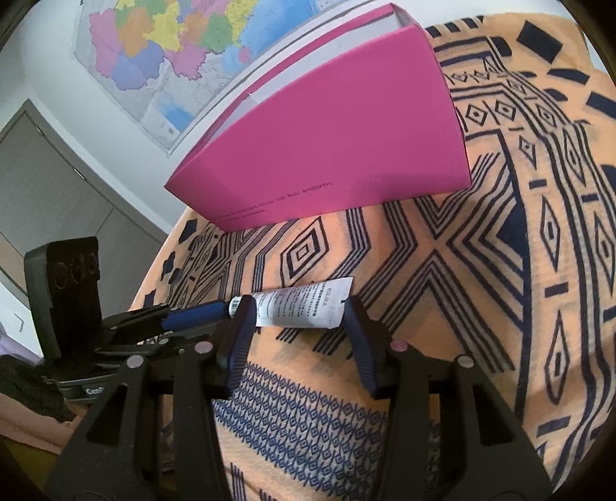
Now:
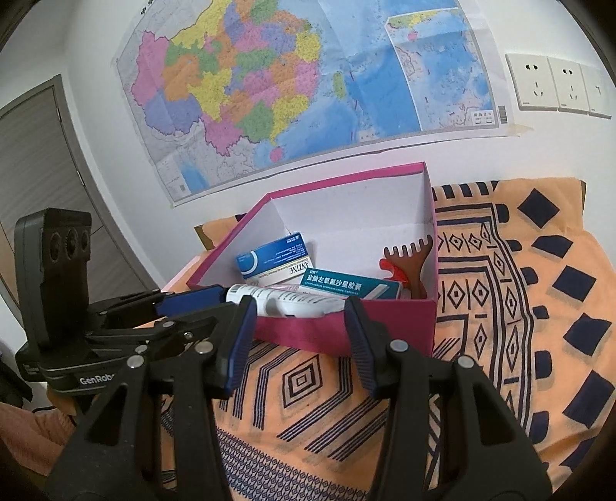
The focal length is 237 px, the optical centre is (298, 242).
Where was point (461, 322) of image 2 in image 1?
[494, 136]
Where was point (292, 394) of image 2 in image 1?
[292, 273]
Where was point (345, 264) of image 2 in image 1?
hidden
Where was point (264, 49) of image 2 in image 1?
out of view
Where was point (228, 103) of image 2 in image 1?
[184, 29]
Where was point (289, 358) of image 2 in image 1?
[286, 233]
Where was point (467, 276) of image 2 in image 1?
[482, 98]
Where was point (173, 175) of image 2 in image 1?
[159, 123]
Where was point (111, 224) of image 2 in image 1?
[120, 202]
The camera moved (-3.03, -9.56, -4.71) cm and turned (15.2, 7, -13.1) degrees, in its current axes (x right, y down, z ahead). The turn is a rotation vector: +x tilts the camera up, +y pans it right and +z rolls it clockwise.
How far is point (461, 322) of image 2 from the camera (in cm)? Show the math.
Match in image 1: (494, 136)
Lens distortion: too large to triangulate
Depth by eye: about 19.8 cm
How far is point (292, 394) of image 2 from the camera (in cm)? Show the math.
Match in image 1: (292, 273)
Lens distortion: too large to triangulate
Depth by eye: about 21.5 cm
